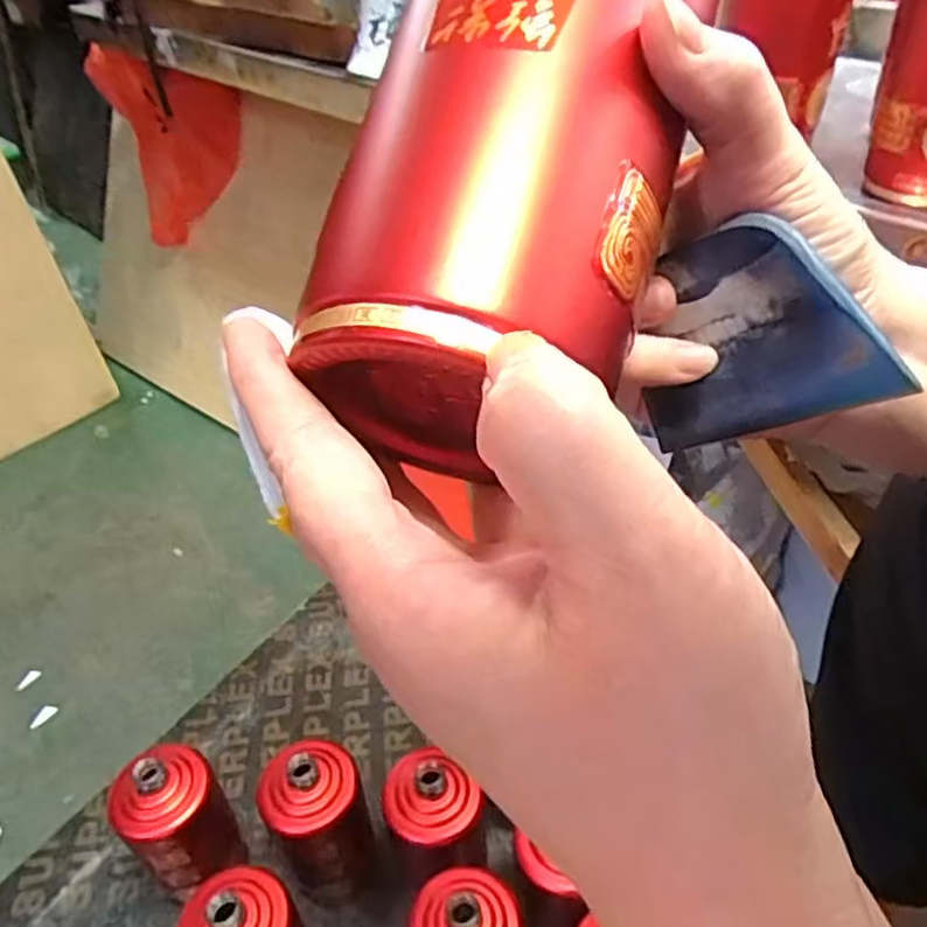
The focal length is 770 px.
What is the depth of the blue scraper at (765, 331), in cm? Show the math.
Endpoints: (651, 427), (906, 362)
Real size ≈ 7.6 cm
Size in pixels = √((906 − 651)² + (427 − 362)²) = 263 px
Distance from the camera = focal length × real size ÷ size in pixels = 770 × 7.6 ÷ 263 = 22.3 cm
